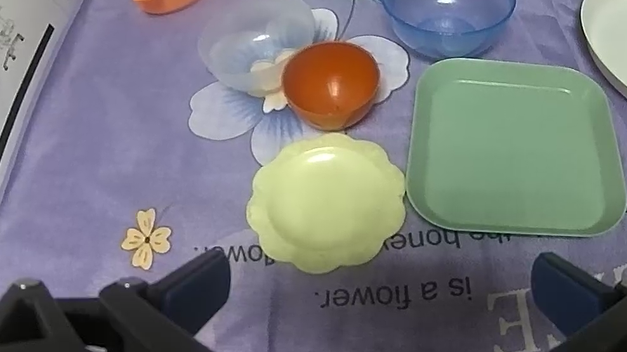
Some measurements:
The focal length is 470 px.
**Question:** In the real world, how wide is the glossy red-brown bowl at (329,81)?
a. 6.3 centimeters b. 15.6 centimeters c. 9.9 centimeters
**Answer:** a.

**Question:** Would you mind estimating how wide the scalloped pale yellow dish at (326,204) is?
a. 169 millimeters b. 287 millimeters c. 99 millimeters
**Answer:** c.

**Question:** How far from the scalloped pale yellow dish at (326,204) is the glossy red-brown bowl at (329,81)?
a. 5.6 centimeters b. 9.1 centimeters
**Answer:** b.

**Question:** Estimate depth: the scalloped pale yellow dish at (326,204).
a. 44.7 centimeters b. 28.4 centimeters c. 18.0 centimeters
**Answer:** b.

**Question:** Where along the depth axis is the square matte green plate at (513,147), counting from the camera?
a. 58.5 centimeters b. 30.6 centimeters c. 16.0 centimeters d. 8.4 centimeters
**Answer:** b.

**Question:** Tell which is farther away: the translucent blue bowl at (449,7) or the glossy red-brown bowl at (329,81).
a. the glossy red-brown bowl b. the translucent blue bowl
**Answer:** b.

